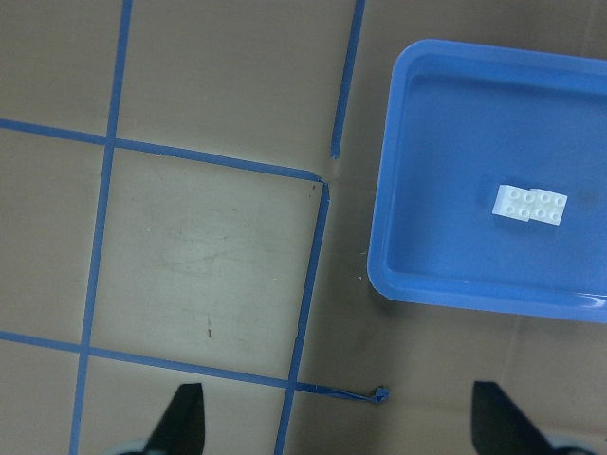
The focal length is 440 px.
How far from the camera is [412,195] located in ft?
1.574

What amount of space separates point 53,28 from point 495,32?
1.536 feet

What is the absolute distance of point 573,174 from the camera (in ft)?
1.559

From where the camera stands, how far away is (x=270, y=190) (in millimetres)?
482

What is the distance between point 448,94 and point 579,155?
0.518 ft

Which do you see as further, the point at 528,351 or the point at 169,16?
the point at 528,351

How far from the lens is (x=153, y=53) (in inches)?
18.39

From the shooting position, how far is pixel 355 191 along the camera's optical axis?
0.481 m

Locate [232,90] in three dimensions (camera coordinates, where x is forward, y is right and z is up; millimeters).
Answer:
(471, -80, 146)

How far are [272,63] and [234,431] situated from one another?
0.422 meters

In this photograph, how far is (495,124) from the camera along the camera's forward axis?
18.50 inches

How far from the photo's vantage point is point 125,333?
504 millimetres

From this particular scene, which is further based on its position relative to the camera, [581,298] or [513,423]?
[581,298]

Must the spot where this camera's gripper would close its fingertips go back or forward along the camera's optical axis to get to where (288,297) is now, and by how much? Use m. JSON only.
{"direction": "forward", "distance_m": 0.336}

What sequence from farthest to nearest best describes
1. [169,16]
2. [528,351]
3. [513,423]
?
[528,351] → [169,16] → [513,423]

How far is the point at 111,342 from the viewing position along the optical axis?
0.506m

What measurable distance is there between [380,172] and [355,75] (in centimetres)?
11.1

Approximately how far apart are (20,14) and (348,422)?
57.9 cm

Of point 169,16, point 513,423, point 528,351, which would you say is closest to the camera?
point 513,423

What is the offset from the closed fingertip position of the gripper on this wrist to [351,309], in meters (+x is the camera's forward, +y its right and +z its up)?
(0.336, 0.038, -0.035)

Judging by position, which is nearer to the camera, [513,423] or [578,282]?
[513,423]

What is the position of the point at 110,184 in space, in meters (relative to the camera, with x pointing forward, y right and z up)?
(0.484, -0.218, 0.047)

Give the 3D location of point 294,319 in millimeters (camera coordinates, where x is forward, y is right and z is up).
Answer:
(499, -15, -106)

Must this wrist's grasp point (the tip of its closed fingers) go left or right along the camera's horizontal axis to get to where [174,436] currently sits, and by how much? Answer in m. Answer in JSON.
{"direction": "left", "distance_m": 0.046}

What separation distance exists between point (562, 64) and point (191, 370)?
1.683ft

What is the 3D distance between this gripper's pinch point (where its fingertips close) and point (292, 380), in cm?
36.9

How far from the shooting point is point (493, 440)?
12.8 cm
